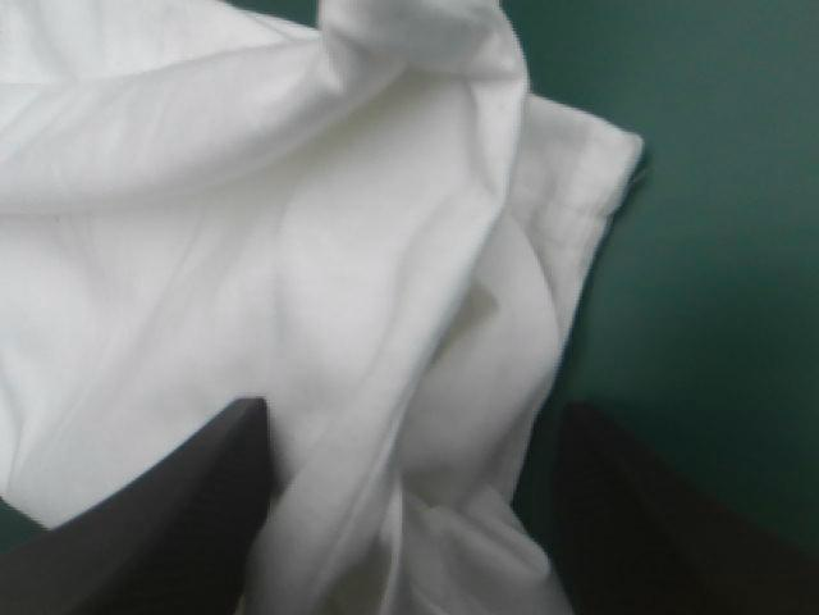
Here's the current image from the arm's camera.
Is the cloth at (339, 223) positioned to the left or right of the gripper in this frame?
Left.
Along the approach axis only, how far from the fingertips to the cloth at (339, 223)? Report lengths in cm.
Approx. 3.3 cm.
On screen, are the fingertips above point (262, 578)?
Yes.
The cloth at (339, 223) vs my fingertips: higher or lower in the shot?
Higher.
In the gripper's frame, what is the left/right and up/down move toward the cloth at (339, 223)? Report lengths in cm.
Left by 1.7 cm; up by 3.5 cm.
